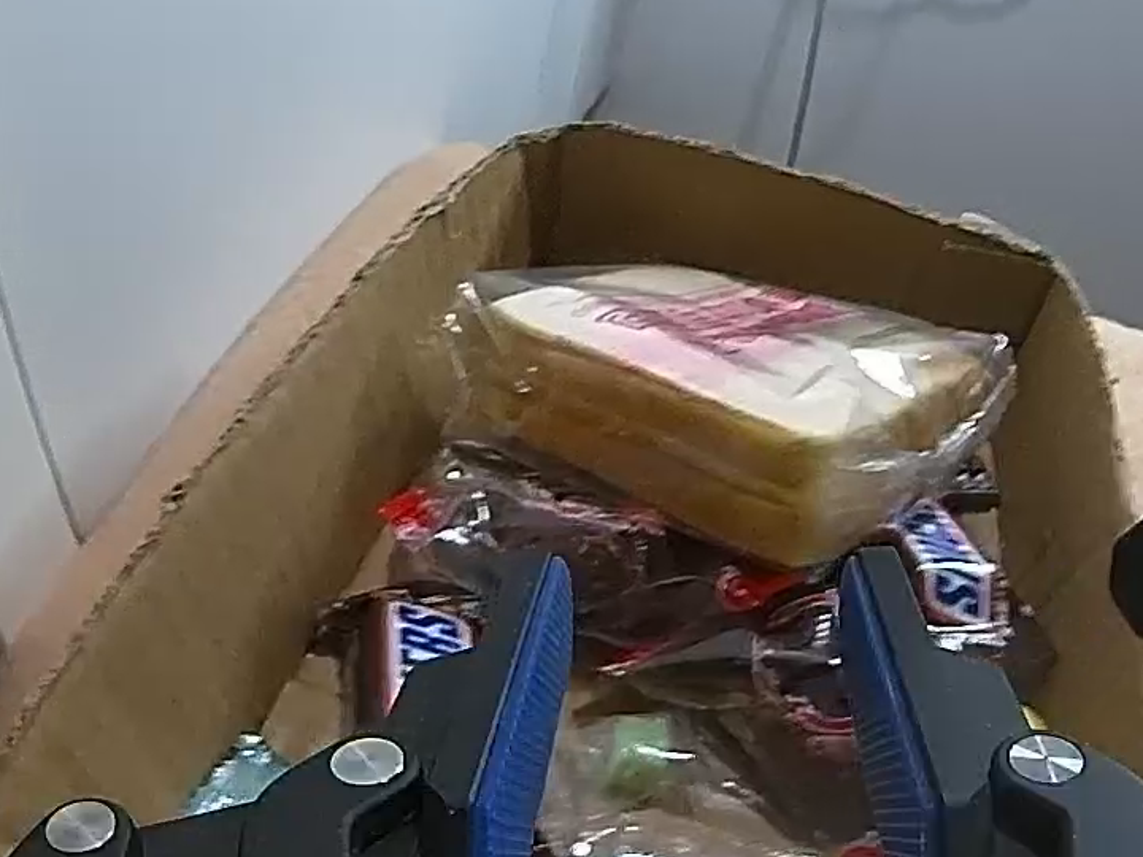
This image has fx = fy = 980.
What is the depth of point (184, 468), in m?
0.228
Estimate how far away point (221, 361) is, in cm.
26.4
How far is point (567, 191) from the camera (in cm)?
29.0
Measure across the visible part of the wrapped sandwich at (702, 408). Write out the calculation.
Actual size ≈ 11.6 cm
Endpoints: (449, 353), (962, 466)
Apparent size = √((962 − 449)² + (466 − 353)²) = 525 px
